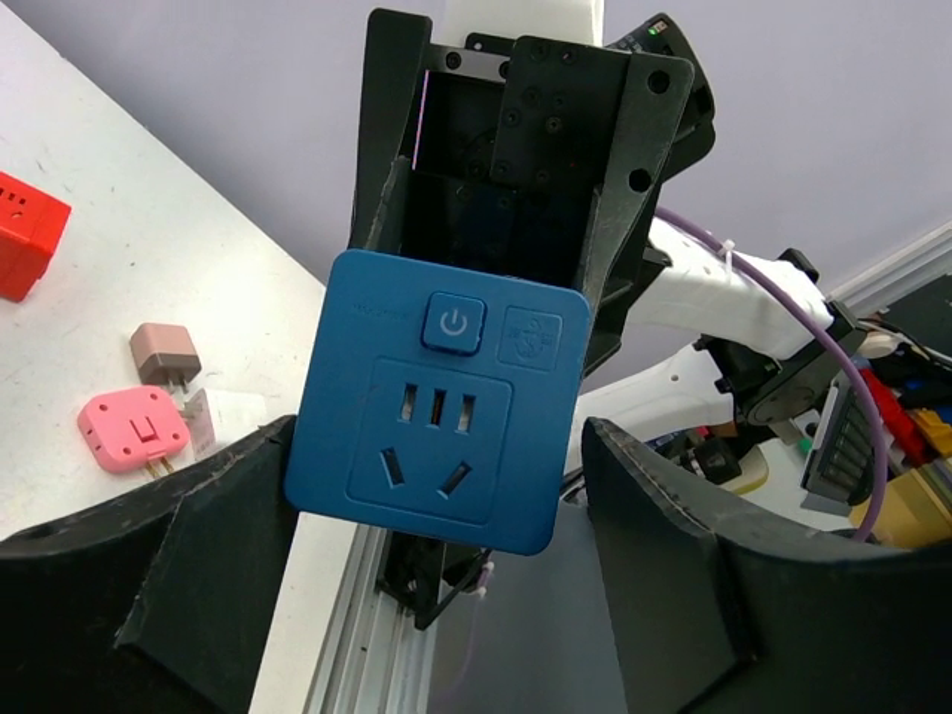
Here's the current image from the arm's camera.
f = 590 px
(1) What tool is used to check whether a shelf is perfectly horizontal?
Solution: A spirit level
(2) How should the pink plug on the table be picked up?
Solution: Grip it by the sides of its pink plastic body, keeping clear of the metal prongs.
(3) How far am I from the adapter at (439, 403), measured at the fingertips (centimetres)? Number only.
Solution: 2.4
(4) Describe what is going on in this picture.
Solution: A gripper with black fingers is holding a blue power socket block beside a white table. A few small plugs and a red object lie on the table. White robot arm parts, a purple cable and assorted clutter can be seen on the right.
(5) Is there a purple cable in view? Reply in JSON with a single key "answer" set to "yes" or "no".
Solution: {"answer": "yes"}
